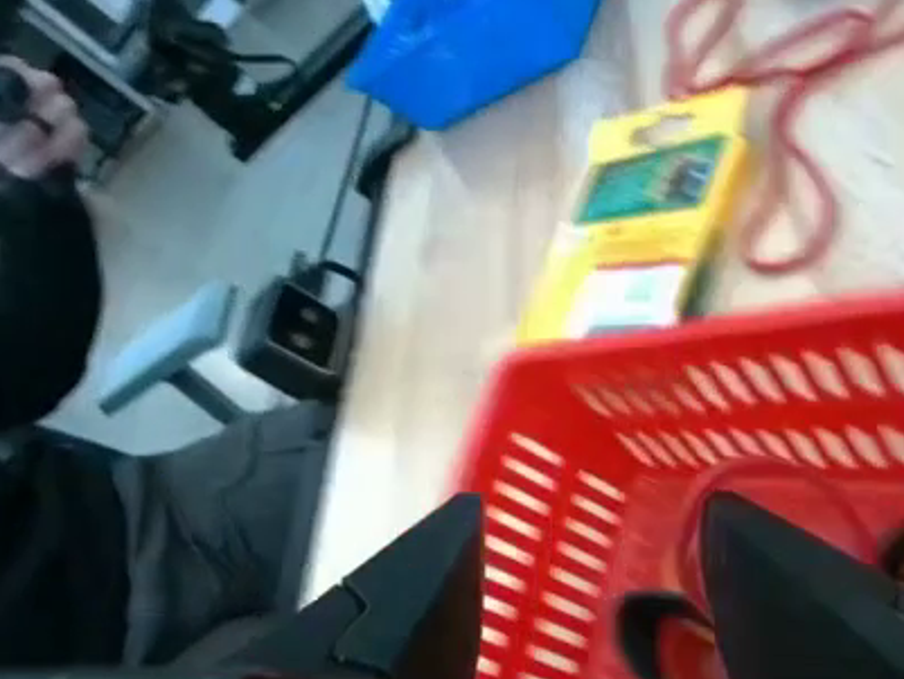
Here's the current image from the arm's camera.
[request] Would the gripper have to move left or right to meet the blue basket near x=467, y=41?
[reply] Left.
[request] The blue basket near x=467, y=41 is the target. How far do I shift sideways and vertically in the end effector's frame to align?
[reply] Left: 4.0 cm, then up: 9.7 cm.
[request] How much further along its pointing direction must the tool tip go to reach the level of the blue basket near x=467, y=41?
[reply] Around 33.1 cm.
